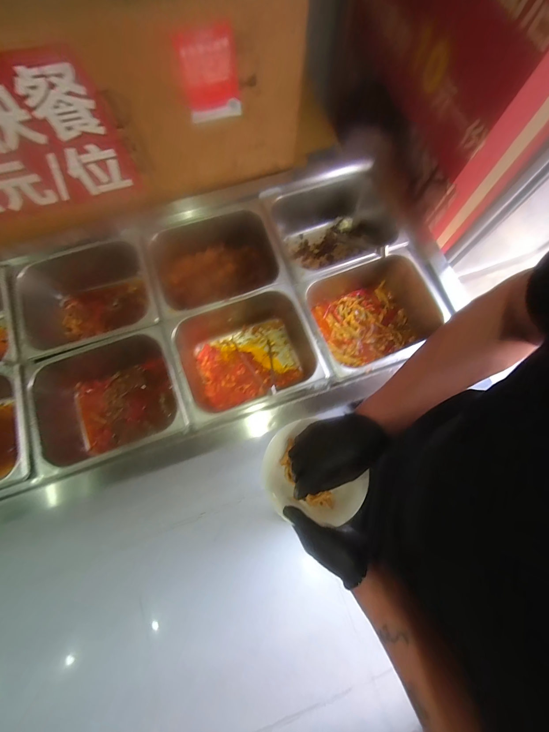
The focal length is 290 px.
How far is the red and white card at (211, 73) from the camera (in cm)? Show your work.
Opposite edges: (200, 28), (220, 119)
Physical size ≈ 18.2 cm
Size in the image = √((220 − 200)² + (119 − 28)²) = 93 px
Distance from the camera = focal length × physical size / size in the image = 290 × 18.2 / 93 = 56.8 cm
